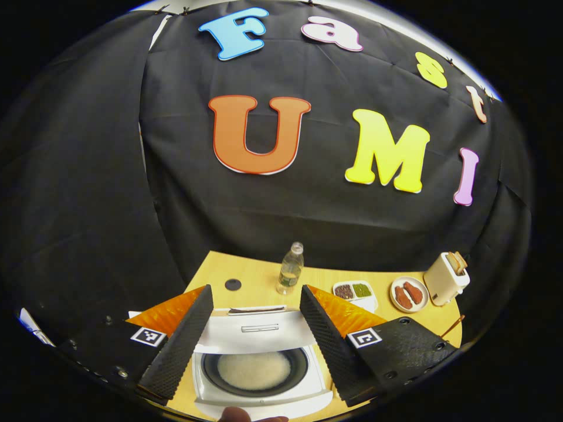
distance from camera to point <260, 149>? -> 55.4cm.
Compared with point <202, 77>, is point <336, 329> farther from the camera? Return a boolean. -> False
Give me the direct distance from point <335, 306> to point <336, 329>. -> 3.0cm.
Measure the straight-line distance from point <336, 252> to point <352, 326>. -> 66.8cm.
which is deeper point <336, 252> or point <335, 306> -> Point <336, 252>.
How far off is point <308, 156> from whoever took this picture? -> 56.0cm.
What is the direct line distance between point <308, 156> and point <260, 149>? -> 15.2cm.
Range to point <352, 326>? -> 8.5cm.
